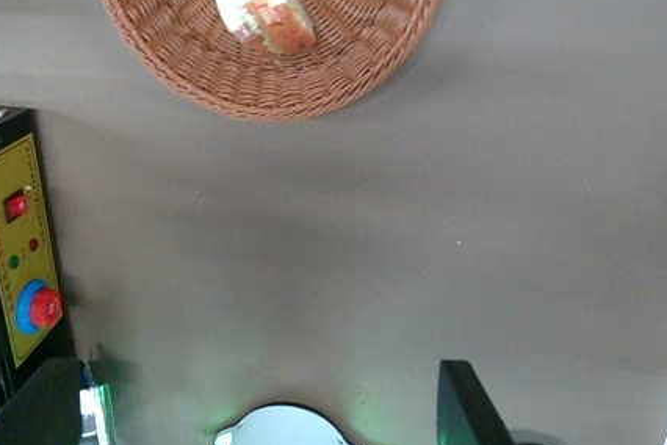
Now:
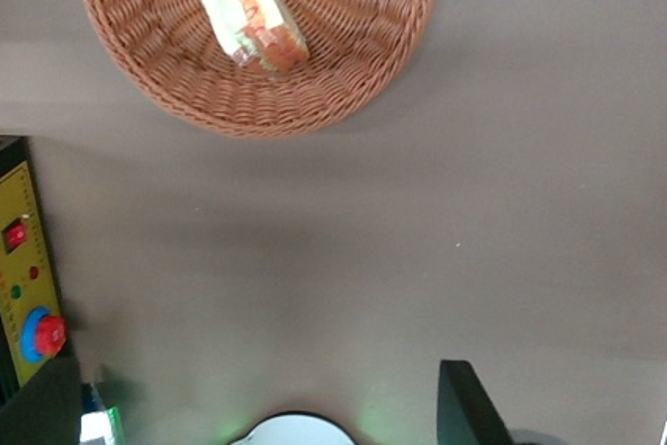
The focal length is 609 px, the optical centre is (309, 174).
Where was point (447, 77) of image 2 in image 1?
[454, 70]
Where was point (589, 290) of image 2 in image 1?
[591, 297]
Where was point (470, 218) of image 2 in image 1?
[472, 216]
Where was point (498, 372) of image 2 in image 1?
[494, 375]
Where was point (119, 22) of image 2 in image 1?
out of view
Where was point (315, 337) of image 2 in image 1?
[310, 328]
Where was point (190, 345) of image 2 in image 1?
[185, 328]
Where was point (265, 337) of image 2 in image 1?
[260, 325]
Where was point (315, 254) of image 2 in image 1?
[313, 244]
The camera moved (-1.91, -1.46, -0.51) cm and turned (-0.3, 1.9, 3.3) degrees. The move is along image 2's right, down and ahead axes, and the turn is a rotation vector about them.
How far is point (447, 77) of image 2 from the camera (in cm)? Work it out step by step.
Same point in image 1: (454, 70)
Lens distortion: small
Corrected for the turn = (454, 70) rotated by (0.3, -1.9, -3.3) degrees = (427, 60)
Disparity in x = 427 - 447 = -20 px
Pixels from centre = 427 - 309 = 118 px
Depth = (focal length · move right - pixels from centre · move ahead) / disparity = (609 · (-1.91) - 118 · (-0.51)) / (-20) = (-1163.19 - (-60.18)) / (-20) = -1103.01 / (-20) = 55.2 cm
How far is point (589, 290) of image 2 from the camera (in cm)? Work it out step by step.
Same point in image 1: (591, 297)
Lens distortion: small
Corrected for the turn = (591, 297) rotated by (0.3, -1.9, -3.3) degrees = (573, 276)
Disparity in x = 573 - 589 = -16 px
Pixels from centre = 573 - 309 = 264 px
Depth = (focal length · move right - pixels from centre · move ahead) / disparity = (609 · (-1.91) - 264 · (-0.51)) / (-16) = (-1163.19 - (-134.64)) / (-16) = -1028.55 / (-16) = 64.3 cm
